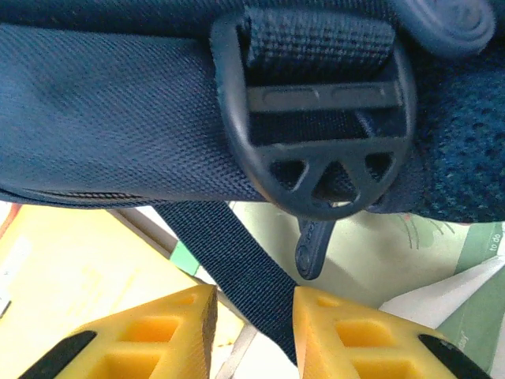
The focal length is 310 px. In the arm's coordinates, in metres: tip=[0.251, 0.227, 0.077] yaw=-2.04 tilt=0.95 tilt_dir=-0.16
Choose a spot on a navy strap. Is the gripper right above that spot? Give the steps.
Navy strap: pixel (249, 278)
Going straight down, the gripper lands at: (263, 302)
Gap right in the image ≈ -0.004 m
Gap up in the image ≈ 0.007 m
Image right, in the arm's axes = (cos(yaw), sin(yaw)) = (cos(-2.04), sin(-2.04)) = (-0.452, -0.892)
Image up, in the arm's axes = (-sin(yaw), cos(yaw)) = (0.892, -0.452)
Move = gap right * image right + gap up * image up = -0.004 * (-0.452, -0.892) + 0.007 * (0.892, -0.452) = (0.008, 0.000) m
Goal = tip + move = (0.251, 0.227) + (0.008, 0.000) = (0.259, 0.227) m
Length of the move = sqrt(0.008^2 + 0.000^2) = 0.008 m
Lined up (within 0.02 m)? 0.008 < 0.02, so yes
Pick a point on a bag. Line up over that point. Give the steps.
Bag: pixel (120, 118)
Going straight down, the gripper lands at: (263, 302)
Gap right in the image ≈ 0.005 m, after correcting for the viewing angle (in raw pixels, the point is left of the landing spot)
Gap up in the image ≈ 0.021 m
Image right, in the arm's axes = (cos(yaw), sin(yaw)) = (cos(-2.04), sin(-2.04)) = (-0.452, -0.892)
Image up, in the arm's axes = (-sin(yaw), cos(yaw)) = (0.892, -0.452)
Move = gap right * image right + gap up * image up = 0.005 * (-0.452, -0.892) + 0.021 * (0.892, -0.452) = (0.016, -0.014) m
Goal = tip + move = (0.251, 0.227) + (0.016, -0.014) = (0.267, 0.213) m
Length of the move = sqrt(0.016^2 + (-0.014)^2) = 0.021 m
Lined up already (within 0.02 m)? 0.021 >= 0.02, so no
